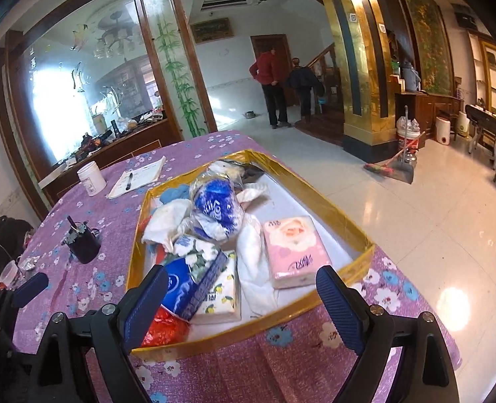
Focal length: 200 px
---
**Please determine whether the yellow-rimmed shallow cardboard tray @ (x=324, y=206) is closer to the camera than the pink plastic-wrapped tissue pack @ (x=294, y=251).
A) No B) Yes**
A)

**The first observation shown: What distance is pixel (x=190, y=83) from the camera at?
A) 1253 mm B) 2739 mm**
A)

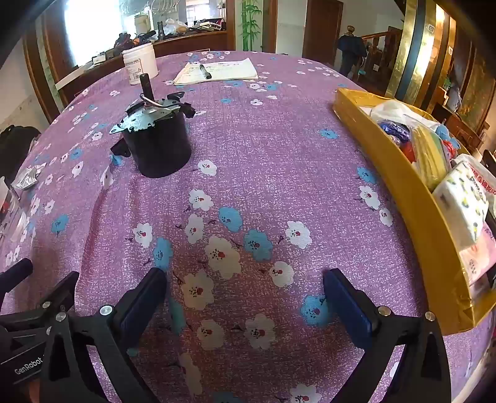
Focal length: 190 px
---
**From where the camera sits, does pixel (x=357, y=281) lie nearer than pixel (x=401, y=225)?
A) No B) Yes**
B)

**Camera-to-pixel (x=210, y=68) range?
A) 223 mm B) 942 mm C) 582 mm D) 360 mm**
D)

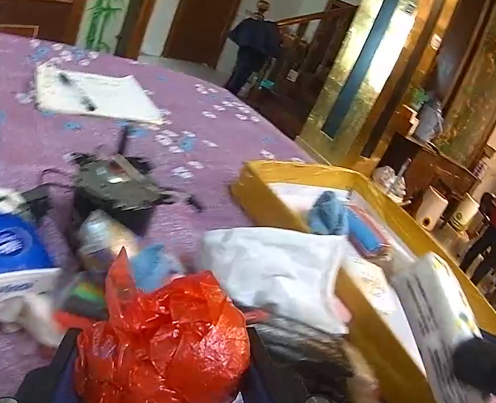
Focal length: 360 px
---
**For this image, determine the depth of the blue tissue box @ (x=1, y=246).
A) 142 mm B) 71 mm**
A)

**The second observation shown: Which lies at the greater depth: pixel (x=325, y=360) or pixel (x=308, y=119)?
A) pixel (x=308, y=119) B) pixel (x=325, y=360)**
A)

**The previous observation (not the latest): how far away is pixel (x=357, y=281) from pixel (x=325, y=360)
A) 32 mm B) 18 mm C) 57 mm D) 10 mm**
C)

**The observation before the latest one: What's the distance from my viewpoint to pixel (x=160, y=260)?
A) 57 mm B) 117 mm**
B)

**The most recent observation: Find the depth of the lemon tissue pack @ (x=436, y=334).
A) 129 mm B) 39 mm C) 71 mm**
A)

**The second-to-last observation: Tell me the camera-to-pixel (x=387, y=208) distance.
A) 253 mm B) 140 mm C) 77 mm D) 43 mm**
B)

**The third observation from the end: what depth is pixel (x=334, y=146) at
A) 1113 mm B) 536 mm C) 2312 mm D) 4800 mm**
C)

